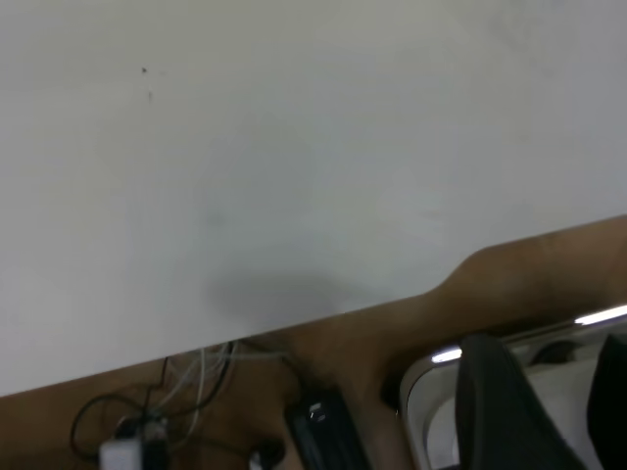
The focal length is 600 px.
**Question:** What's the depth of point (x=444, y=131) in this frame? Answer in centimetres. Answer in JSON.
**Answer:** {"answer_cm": 49.3}

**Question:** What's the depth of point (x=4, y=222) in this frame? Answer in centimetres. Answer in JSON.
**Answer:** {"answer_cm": 49.6}

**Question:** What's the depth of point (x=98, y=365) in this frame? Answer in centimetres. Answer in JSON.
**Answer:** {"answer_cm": 49.3}

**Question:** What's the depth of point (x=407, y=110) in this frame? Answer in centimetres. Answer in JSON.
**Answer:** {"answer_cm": 49.3}

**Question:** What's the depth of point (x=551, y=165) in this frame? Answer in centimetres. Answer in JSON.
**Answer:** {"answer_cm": 49.1}

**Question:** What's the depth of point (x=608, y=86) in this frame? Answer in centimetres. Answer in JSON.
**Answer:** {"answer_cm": 49.1}

